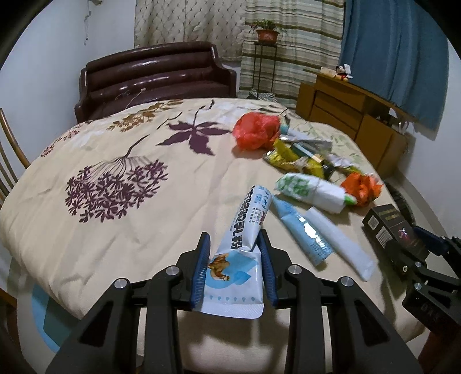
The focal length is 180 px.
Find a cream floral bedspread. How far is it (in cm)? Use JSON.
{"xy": [124, 194], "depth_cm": 17.5}
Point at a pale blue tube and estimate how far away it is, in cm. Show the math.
Location: (304, 233)
Endpoints: (291, 234), (308, 220)
Span in pixels = √((308 - 291)² + (234 - 220)²) = 22 px
Real span ≈ 1.9 cm
Distance from the camera = focal length · real span / span in pixels = 180 · 1.9 / 22 = 15.5 cm
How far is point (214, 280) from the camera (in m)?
0.086
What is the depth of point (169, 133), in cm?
28.1
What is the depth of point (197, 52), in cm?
184.2
